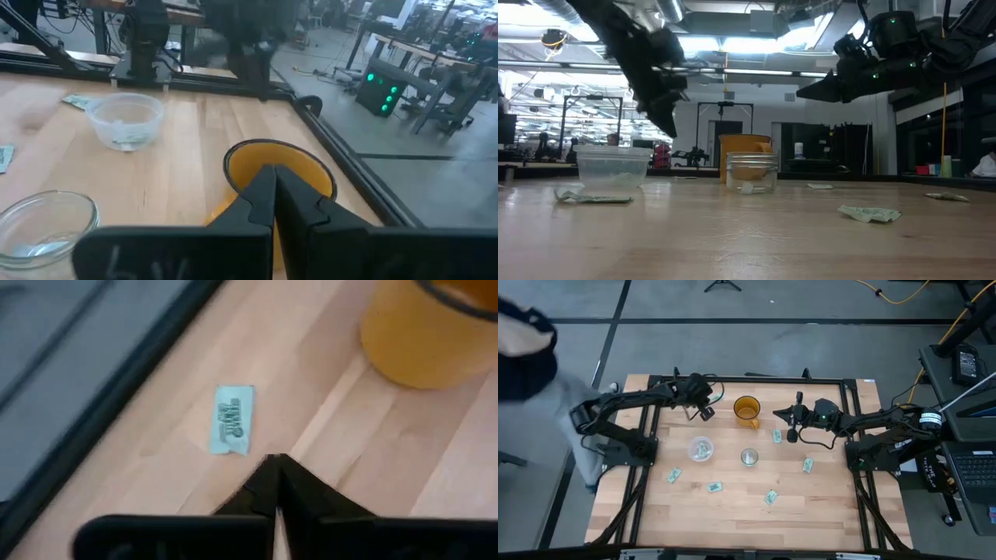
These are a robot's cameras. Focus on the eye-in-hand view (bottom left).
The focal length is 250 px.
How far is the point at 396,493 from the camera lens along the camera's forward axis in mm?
188

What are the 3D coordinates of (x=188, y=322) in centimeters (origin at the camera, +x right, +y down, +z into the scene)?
(-6.2, -9.8, 24.7)

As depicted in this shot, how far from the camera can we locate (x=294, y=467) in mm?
91

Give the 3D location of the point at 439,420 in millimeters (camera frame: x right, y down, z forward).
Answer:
(147, -3, 196)

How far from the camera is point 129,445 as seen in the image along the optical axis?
230 mm

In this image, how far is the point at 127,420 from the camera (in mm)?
237

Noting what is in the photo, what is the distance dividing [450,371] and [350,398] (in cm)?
6.8

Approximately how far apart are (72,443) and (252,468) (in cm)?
16.9

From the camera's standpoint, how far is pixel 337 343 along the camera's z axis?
0.225 m

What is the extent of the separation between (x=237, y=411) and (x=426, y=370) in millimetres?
145

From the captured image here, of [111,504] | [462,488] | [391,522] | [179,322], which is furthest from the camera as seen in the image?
[179,322]

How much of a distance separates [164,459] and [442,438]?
0.746 ft

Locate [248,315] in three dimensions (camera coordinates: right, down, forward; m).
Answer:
(-0.004, -0.105, 0.246)

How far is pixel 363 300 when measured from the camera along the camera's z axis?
9.12 inches

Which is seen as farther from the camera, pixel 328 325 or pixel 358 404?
pixel 328 325

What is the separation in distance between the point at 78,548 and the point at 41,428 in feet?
1.039

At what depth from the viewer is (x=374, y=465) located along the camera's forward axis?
7.68 inches

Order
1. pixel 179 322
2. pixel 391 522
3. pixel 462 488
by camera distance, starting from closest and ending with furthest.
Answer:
pixel 391 522
pixel 462 488
pixel 179 322

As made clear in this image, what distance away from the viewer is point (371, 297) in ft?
0.759

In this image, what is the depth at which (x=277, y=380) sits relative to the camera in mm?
224

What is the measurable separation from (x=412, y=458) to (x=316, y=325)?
5.50 inches
